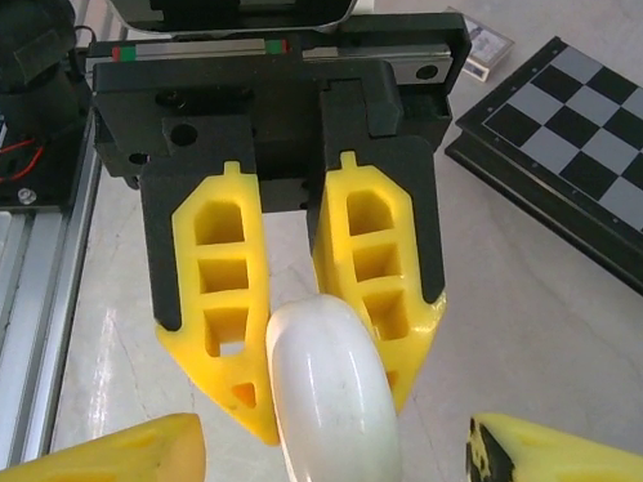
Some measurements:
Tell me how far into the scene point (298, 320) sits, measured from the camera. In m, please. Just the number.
0.099
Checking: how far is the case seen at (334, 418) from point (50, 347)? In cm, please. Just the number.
34.9
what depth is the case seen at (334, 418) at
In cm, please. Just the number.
9.2
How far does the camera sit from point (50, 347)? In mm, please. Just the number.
373
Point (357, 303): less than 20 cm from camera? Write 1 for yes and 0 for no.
1
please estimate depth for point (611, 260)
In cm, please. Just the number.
42.6
